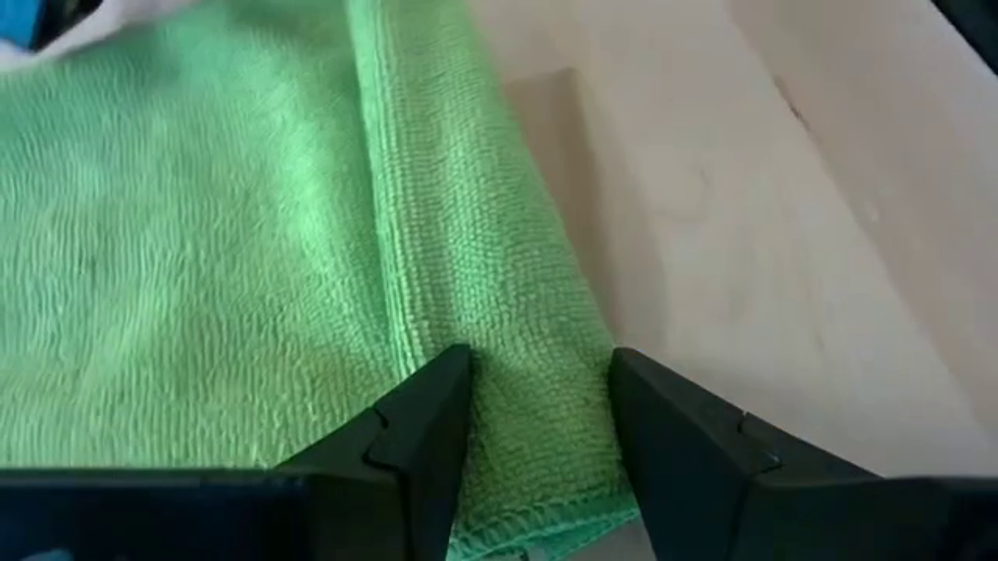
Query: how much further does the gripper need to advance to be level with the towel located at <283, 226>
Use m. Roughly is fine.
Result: 0.04 meters
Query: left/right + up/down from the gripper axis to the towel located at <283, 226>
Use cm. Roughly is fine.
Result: Left 7 centimeters; up 2 centimeters
